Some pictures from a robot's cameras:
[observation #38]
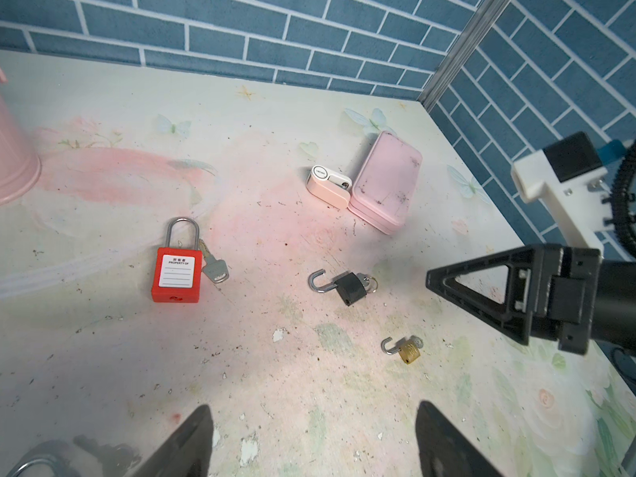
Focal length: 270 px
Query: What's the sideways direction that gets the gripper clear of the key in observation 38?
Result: right
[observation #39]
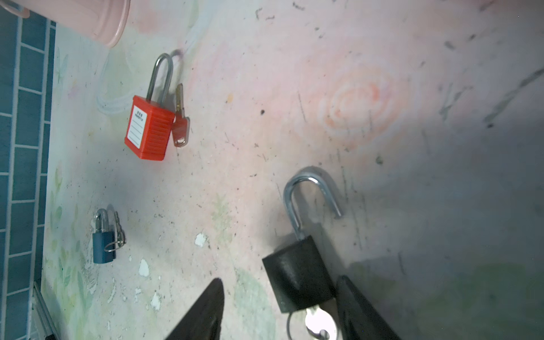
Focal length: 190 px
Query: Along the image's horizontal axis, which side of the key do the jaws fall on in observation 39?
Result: right
